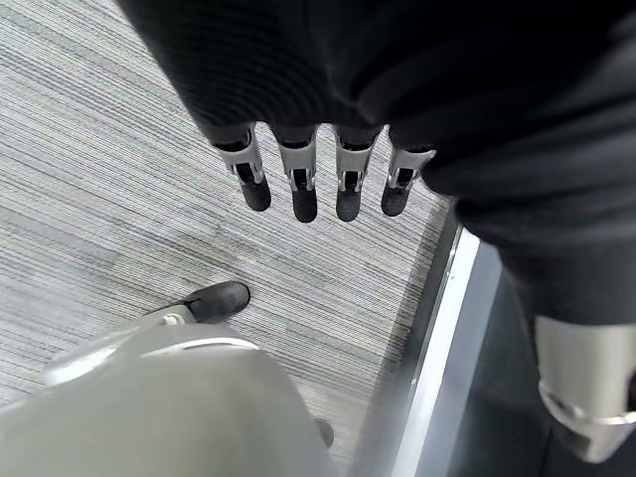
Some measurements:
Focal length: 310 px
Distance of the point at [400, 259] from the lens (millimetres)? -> 621 mm
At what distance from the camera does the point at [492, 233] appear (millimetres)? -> 68 mm
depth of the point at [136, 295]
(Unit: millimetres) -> 486 mm
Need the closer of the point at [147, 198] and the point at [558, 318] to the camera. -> the point at [558, 318]
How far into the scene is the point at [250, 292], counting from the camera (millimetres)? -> 533 mm
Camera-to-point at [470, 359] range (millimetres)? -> 475 mm
